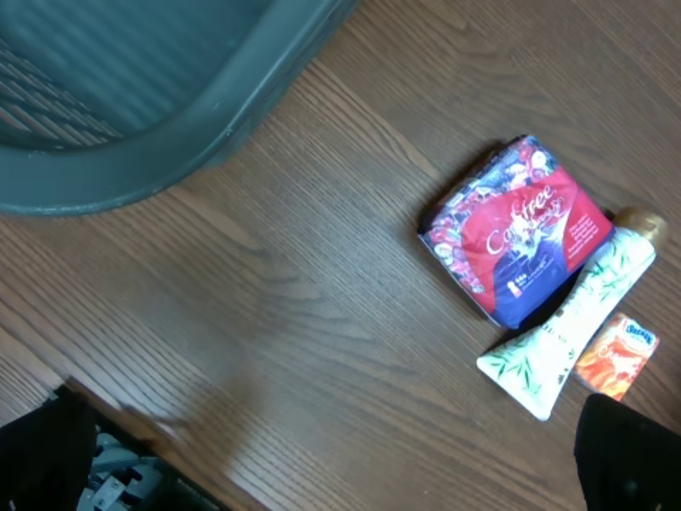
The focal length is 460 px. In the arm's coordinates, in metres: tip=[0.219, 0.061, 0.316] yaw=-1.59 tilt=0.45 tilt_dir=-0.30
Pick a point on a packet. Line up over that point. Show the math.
Packet: at (517, 227)
Spot straight below the gripper: (278, 285)
Error right in the image ≈ 0.193 m
Error up in the image ≈ 0.053 m
Image right, in the arm's axes = (cos(yaw), sin(yaw)) = (cos(-1.59), sin(-1.59)) = (-0.019, -1.000)
Image up, in the arm's axes = (-sin(yaw), cos(yaw)) = (1.000, -0.019)
Move = error right × image right + error up × image up = 0.193 × (-0.019, -1.000) + 0.053 × (1.000, -0.019) = (0.049, -0.194) m
New position = tip + move = (0.219, 0.061) + (0.049, -0.194) = (0.268, -0.133) m
Length of the move = √(0.049² + (-0.194)²) = 0.200 m
Lined up before the move (within 0.02 m)? 0.200 ≥ 0.02, so no
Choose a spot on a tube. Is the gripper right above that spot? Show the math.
Tube: at (529, 364)
Spot straight below the gripper: (278, 285)
Error right in the image ≈ 0.218 m
Error up in the image ≈ -0.066 m
Image right, in the arm's axes = (cos(yaw), sin(yaw)) = (cos(-1.59), sin(-1.59)) = (-0.019, -1.000)
Image up, in the arm's axes = (-sin(yaw), cos(yaw)) = (1.000, -0.019)
Move = error right × image right + error up × image up = 0.218 × (-0.019, -1.000) + (-0.066) × (1.000, -0.019) = (-0.070, -0.217) m
New position = tip + move = (0.219, 0.061) + (-0.070, -0.217) = (0.149, -0.156) m
Length of the move = √((-0.070)² + (-0.217)²) = 0.228 m
Lined up (within 0.02 m)? 0.228 ≥ 0.02, so no
